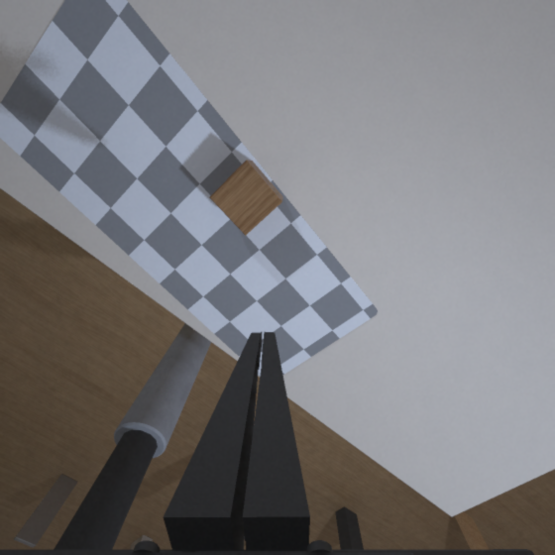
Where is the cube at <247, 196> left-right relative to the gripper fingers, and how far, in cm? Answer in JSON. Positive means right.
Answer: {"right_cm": -2.3}
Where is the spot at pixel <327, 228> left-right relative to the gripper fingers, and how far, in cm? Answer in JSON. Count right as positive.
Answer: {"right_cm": 6.9}
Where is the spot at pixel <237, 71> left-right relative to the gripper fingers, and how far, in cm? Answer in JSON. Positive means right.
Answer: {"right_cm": -3.4}
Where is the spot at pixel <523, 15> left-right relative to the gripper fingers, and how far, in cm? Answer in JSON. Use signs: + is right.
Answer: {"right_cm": 23.6}
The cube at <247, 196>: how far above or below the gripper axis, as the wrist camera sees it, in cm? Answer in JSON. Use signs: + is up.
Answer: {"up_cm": 6.1}
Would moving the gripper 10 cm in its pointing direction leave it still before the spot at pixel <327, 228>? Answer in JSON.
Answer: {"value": true}
